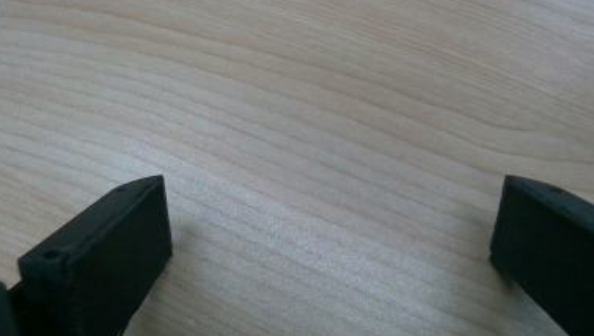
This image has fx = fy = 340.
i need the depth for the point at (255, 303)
0.094 m.

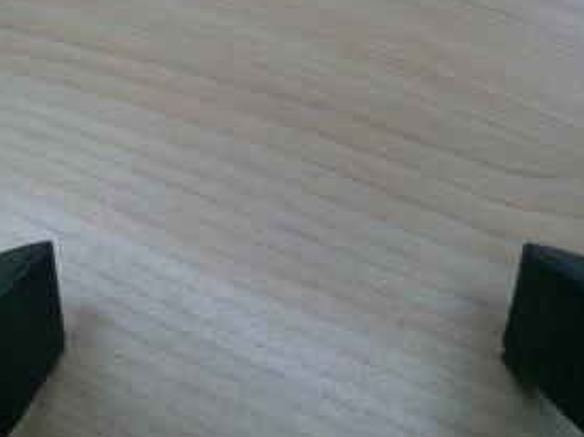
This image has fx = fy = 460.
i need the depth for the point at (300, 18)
0.144 m.

